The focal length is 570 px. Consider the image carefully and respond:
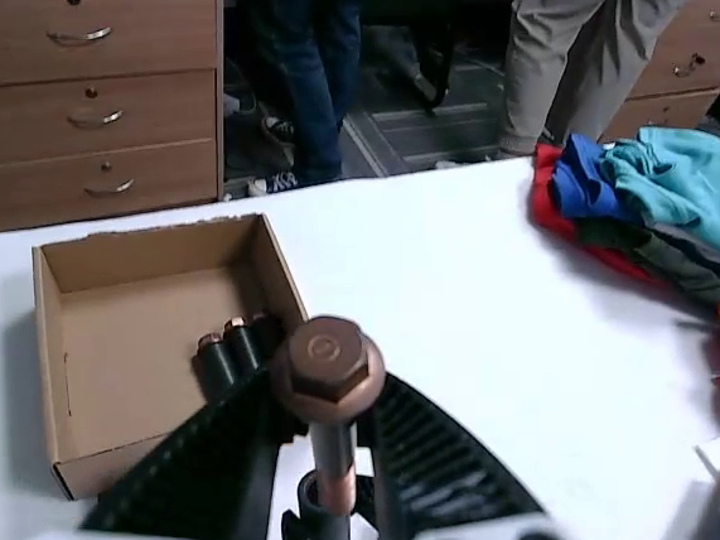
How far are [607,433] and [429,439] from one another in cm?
34.9

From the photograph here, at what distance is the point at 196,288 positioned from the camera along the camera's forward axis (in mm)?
424

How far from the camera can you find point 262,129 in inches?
69.97

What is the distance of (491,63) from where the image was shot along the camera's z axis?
2.287 meters

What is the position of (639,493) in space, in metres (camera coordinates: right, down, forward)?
(0.183, 0.147, 0.375)

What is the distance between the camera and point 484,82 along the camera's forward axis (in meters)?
2.178

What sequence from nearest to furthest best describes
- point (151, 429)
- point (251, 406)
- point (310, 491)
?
point (251, 406)
point (310, 491)
point (151, 429)

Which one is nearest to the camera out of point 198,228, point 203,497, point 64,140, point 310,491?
point 203,497

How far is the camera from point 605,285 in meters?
0.499

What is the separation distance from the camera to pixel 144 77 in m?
1.149

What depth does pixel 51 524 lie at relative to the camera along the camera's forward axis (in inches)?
12.01

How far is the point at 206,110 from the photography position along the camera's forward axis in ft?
4.132

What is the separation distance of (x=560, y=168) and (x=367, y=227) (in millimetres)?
206

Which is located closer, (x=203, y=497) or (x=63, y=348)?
(x=203, y=497)

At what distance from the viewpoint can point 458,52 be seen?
2.294m

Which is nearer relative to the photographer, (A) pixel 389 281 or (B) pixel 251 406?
(B) pixel 251 406

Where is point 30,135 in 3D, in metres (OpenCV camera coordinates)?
(-0.667, -0.272, 1.154)

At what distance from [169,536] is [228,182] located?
1.571m

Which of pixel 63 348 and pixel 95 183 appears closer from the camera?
pixel 63 348

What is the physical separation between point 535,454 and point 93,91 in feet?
3.604

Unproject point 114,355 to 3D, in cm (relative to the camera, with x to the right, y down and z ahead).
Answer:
(-16.3, 5.6, 37.6)

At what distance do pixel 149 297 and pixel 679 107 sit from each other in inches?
73.81

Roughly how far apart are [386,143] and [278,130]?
343 mm
